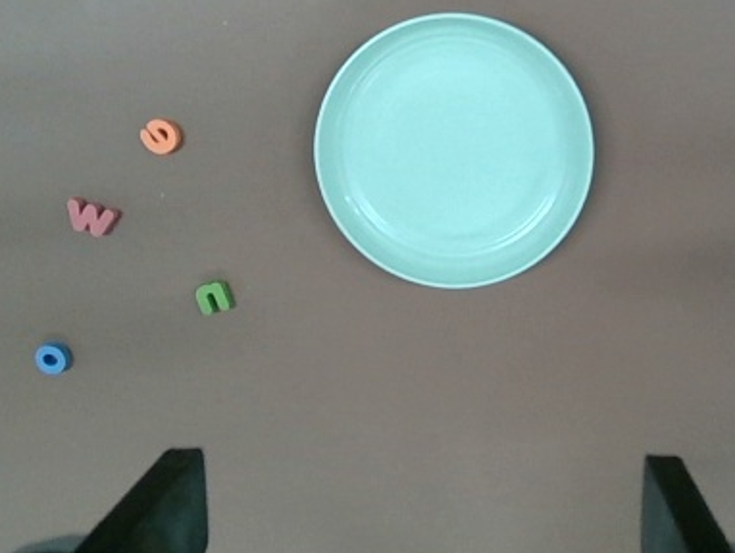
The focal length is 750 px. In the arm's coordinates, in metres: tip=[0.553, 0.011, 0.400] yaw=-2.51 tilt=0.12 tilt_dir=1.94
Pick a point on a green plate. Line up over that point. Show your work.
Green plate: pixel (453, 151)
Going straight down, the gripper lands at: (475, 159)
Error right in the picture ≈ -0.017 m
Error up in the picture ≈ 0.006 m
Picture right, in the arm's axes = (cos(yaw), sin(yaw)) = (cos(-2.51), sin(-2.51)) = (-0.807, -0.590)
Picture up, in the arm's axes = (-sin(yaw), cos(yaw)) = (0.590, -0.807)
Move = error right × picture right + error up × picture up = -0.017 × (-0.807, -0.590) + 0.006 × (0.590, -0.807) = (0.017, 0.005) m
Target = tip + move = (0.553, 0.011) + (0.017, 0.005) = (0.570, 0.016) m
Length of the move = √(0.017² + 0.005²) = 0.018 m
Lined up to begin with (within 0.02 m)? 0.018 < 0.02, so yes
